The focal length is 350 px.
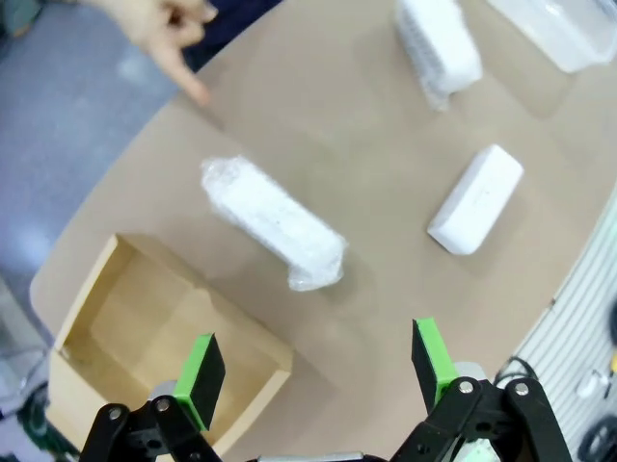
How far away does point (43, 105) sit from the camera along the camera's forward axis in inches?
52.64

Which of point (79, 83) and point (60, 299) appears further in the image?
point (79, 83)

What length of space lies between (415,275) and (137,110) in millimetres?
1418

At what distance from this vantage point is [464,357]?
1.410ft

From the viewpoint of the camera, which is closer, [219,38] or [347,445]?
[347,445]

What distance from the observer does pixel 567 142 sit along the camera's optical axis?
441mm

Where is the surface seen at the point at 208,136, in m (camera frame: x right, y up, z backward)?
(-0.135, 0.131, -0.433)

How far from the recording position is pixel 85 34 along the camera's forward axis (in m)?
1.350

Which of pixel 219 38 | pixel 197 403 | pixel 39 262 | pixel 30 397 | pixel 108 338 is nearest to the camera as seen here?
pixel 197 403

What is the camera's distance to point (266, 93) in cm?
43.6

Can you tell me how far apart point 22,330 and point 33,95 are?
123.3 centimetres

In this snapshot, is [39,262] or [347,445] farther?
[39,262]

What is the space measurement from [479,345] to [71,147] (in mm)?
1720

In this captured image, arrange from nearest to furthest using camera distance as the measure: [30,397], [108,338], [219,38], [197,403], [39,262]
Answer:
[197,403] → [108,338] → [219,38] → [30,397] → [39,262]

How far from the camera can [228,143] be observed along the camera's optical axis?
0.433m

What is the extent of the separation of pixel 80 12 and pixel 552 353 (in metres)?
2.445

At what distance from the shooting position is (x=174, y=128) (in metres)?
0.433

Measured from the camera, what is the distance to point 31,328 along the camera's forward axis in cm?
129.4

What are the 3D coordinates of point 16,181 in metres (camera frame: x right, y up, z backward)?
(-1.514, 0.281, -1.326)

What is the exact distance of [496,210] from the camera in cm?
36.3

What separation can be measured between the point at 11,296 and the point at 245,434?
170.2 centimetres

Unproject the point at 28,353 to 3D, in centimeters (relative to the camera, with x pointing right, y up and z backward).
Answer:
(-143.4, -59.6, -128.3)

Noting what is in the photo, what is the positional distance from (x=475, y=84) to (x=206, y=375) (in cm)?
50.6
